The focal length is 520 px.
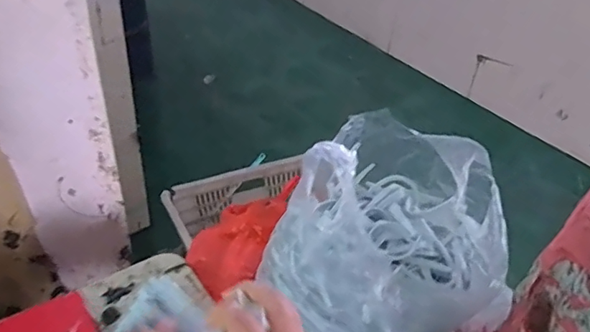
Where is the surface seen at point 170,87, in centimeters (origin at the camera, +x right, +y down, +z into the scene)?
(-58.2, -36.5, 241.3)

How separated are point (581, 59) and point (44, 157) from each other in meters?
2.182

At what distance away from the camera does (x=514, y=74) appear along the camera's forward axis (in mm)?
2493

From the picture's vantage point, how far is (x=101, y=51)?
1397 mm

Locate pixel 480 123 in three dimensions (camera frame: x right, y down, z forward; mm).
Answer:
(890, -202, 2560)

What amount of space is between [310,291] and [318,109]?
5.758 feet

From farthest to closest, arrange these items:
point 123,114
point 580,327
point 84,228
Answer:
point 123,114 > point 84,228 > point 580,327

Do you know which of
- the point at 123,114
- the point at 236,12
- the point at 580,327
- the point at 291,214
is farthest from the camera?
the point at 236,12

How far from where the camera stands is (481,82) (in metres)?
2.604

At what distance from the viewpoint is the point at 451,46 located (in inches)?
106.86

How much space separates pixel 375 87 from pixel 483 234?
2.164 meters

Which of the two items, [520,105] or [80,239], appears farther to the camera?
[520,105]

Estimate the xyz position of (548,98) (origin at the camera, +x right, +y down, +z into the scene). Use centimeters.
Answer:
(110.8, -29.5, 235.6)

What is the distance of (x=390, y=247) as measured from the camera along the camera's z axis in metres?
0.805

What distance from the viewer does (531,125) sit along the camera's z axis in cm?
241.3

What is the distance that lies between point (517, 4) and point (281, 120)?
119.5 centimetres

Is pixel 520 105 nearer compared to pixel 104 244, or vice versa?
pixel 104 244

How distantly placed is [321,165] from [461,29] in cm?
212.1

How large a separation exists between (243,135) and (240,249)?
142.3 cm

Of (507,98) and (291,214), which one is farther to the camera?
(507,98)

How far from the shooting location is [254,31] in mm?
2568

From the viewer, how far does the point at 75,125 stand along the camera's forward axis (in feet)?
2.809

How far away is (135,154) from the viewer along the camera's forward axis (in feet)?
5.556
